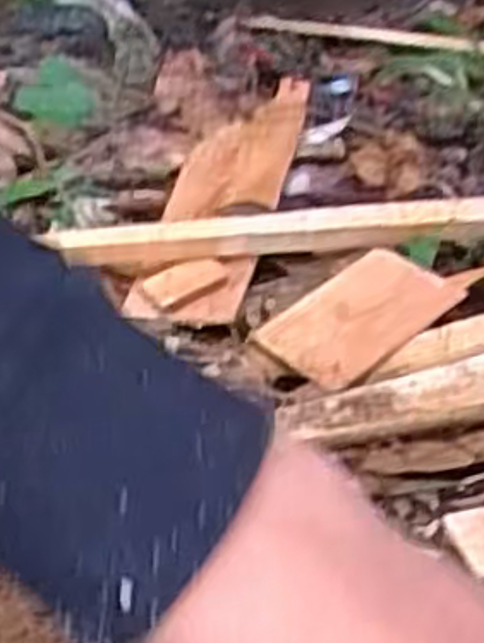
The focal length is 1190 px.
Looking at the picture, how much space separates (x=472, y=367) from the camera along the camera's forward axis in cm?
92.7

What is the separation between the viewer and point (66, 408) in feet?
0.635

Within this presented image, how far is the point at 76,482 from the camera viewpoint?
19.1 cm

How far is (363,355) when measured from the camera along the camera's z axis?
97.6 cm

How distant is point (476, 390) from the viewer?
913 mm

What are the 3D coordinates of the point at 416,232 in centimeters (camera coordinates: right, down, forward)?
(15.9, -8.0, 109.3)

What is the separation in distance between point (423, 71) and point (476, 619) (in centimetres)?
115.4

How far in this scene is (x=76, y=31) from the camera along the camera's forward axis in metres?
1.309

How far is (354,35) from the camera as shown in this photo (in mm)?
1478

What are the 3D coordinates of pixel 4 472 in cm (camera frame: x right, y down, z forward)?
(-3.8, 2.4, 18.9)

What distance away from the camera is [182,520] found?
0.193m

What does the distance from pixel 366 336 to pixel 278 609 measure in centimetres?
79.6

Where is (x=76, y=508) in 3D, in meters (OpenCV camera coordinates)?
(-0.027, 0.030, 0.191)

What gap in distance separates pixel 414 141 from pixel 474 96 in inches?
3.31

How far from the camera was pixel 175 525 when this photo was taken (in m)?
0.192
